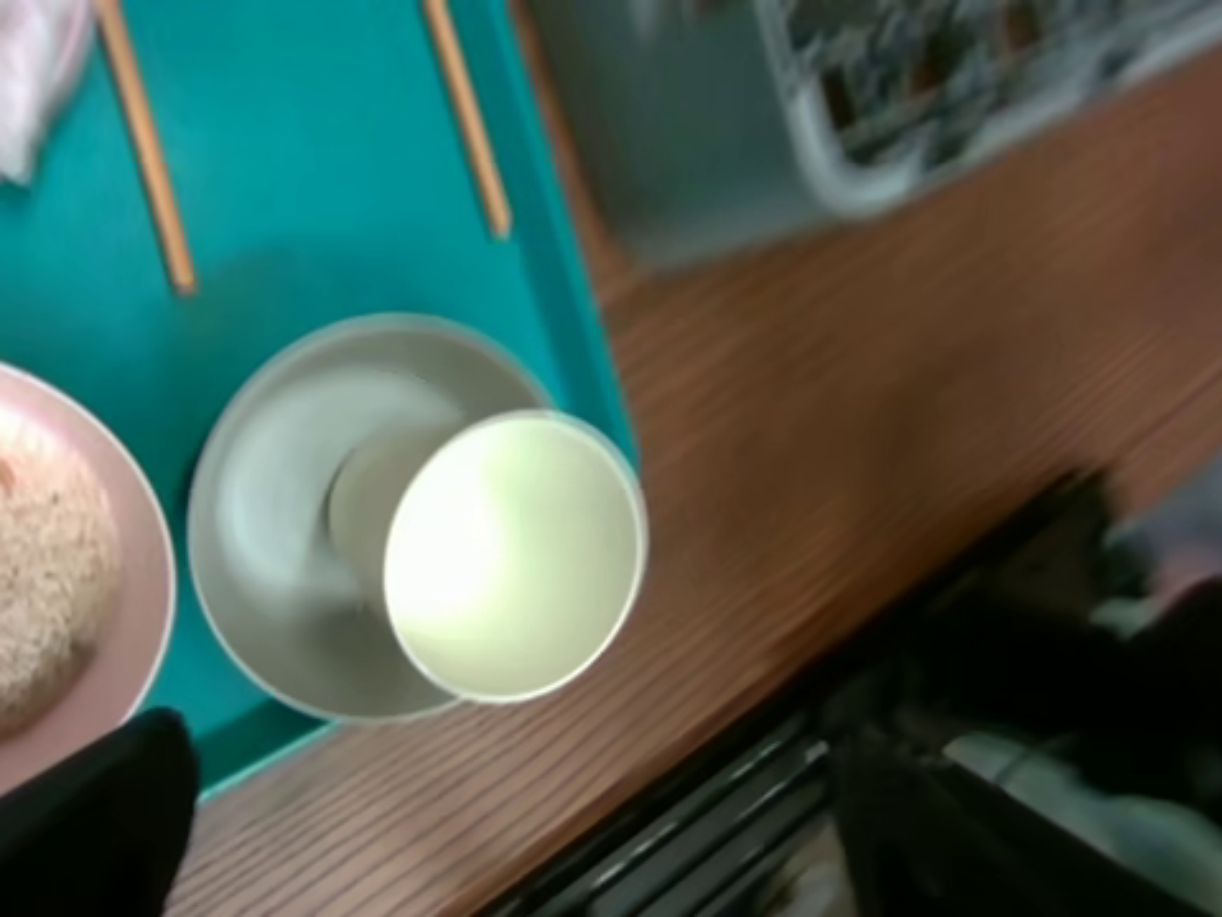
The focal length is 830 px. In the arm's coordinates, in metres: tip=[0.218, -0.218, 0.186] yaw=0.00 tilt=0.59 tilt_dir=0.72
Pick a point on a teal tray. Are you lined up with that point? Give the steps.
Teal tray: pixel (329, 202)
Spot straight below the gripper: (257, 524)
Error right in the picture ≈ 0.025 m
Error up in the picture ≈ 0.104 m
Picture right, in the arm's axes = (cos(yaw), sin(yaw)) = (cos(0.00), sin(0.00)) = (1.000, 0.000)
Picture up, in the arm's axes = (-sin(yaw), cos(yaw)) = (0.000, 1.000)
Move = error right × picture right + error up × picture up = 0.025 × (1.000, 0.000) + 0.104 × (0.000, 1.000) = (0.025, 0.104) m
Goal = tip + move = (0.218, -0.218) + (0.025, 0.104) = (0.243, -0.114) m
Length of the move = √(0.025² + 0.104²) = 0.107 m
Lined up (within 0.02 m)? 0.107 ≥ 0.02, so no
